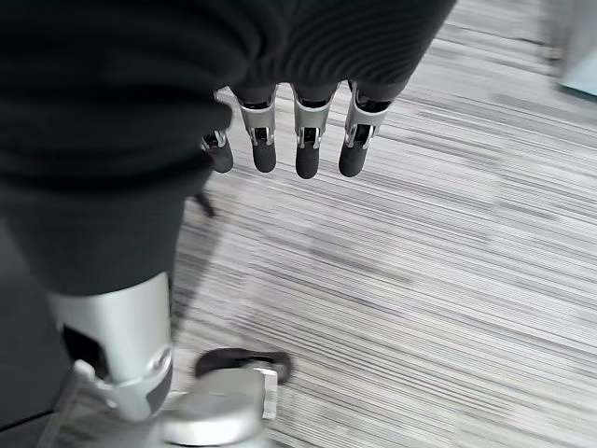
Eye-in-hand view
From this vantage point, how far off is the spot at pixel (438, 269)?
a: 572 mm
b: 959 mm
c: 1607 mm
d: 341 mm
a: 572 mm
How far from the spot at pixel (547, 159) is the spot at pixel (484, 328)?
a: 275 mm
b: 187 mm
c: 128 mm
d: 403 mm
d: 403 mm
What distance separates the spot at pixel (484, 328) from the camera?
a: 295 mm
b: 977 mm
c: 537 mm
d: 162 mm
c: 537 mm
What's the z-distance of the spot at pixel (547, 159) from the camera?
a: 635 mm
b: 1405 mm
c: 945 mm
a: 635 mm
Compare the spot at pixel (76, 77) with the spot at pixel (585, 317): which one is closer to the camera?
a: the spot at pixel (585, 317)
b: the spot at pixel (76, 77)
b: the spot at pixel (76, 77)
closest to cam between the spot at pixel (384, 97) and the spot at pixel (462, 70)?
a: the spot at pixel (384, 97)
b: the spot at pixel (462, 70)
a: the spot at pixel (384, 97)
